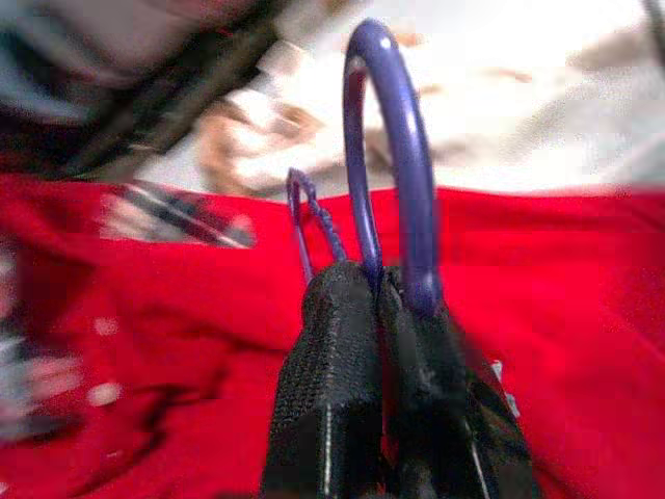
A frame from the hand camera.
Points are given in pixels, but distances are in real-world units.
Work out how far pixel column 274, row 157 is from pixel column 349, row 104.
Estimated: 32.8 centimetres.

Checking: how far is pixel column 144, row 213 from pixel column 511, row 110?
Roughly 24.5 centimetres.

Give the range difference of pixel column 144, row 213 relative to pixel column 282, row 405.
Close to 19.5 centimetres.

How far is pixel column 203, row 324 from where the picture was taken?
About 21.6 centimetres.

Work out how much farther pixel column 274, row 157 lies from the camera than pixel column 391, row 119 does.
Pixel column 274, row 157 sits 34.5 centimetres further back.

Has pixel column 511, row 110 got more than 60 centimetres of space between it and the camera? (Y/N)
N

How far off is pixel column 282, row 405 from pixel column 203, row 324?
roughly 16.5 centimetres

